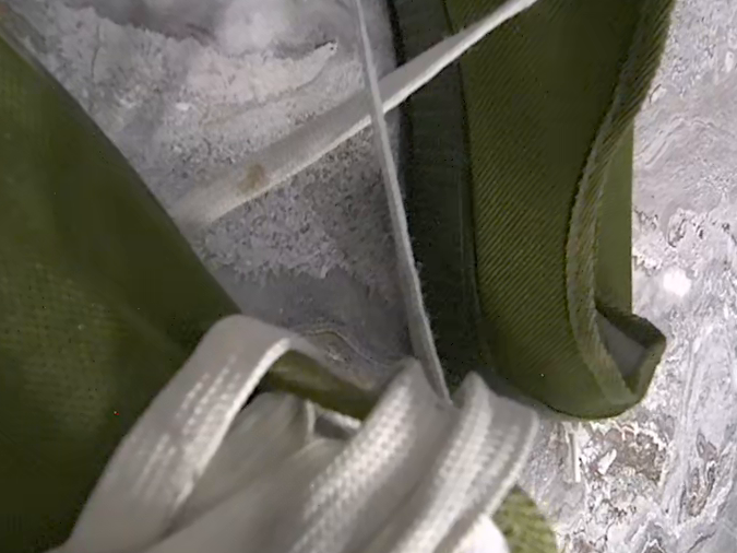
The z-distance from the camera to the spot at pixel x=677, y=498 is 38 centimeters.
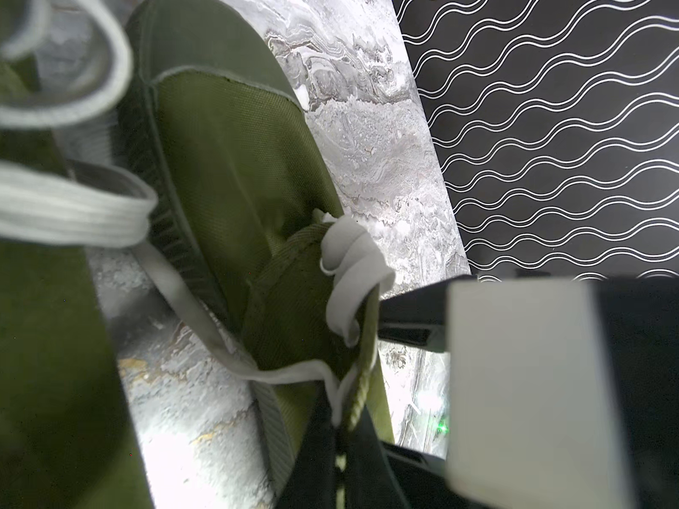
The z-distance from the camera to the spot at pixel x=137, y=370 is 11 centimeters.
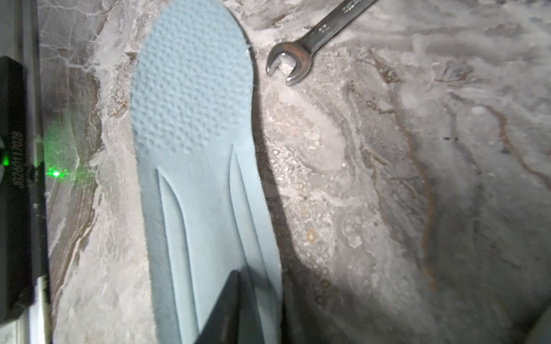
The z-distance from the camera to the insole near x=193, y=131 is 11 centimeters.
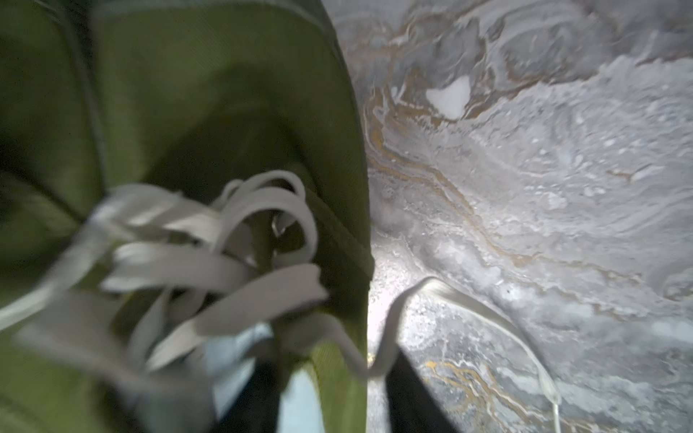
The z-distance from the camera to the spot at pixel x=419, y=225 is 14 centimeters.
